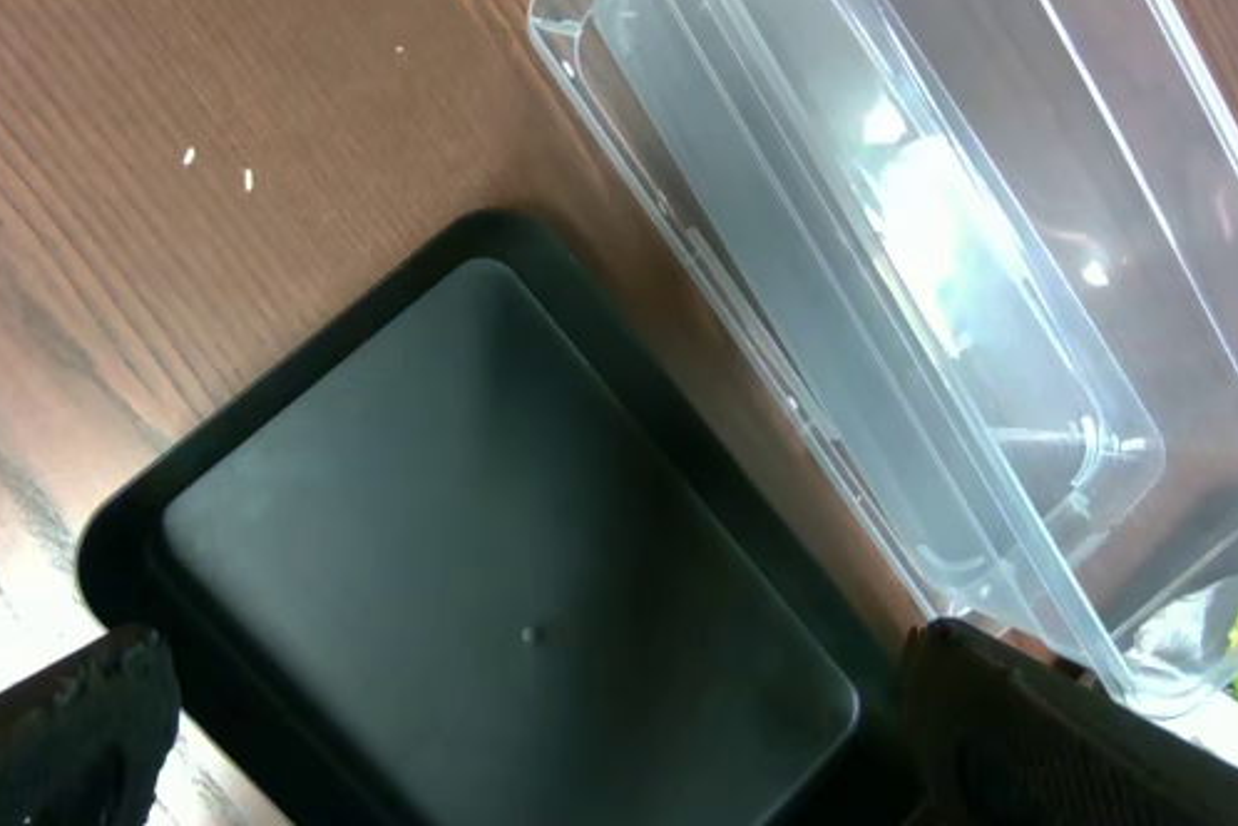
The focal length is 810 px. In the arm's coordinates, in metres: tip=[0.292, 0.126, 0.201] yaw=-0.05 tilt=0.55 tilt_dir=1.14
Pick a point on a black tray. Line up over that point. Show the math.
Black tray: pixel (461, 563)
Going straight down, the gripper lands at: (404, 500)
Error right in the image ≈ 0.021 m
Error up in the image ≈ -0.023 m
Image right, in the arm's axes = (cos(yaw), sin(yaw)) = (cos(-0.05), sin(-0.05)) = (0.999, -0.050)
Image up, in the arm's axes = (-sin(yaw), cos(yaw)) = (0.050, 0.999)
Move = error right × image right + error up × image up = 0.021 × (0.999, -0.050) + (-0.023) × (0.050, 0.999) = (0.020, -0.024) m
Goal = tip + move = (0.292, 0.126) + (0.020, -0.024) = (0.312, 0.102) m
Distance to move = √(0.020² + (-0.024)²) = 0.031 m
Lined up before moving (within 0.02 m)? 0.031 ≥ 0.02, so no
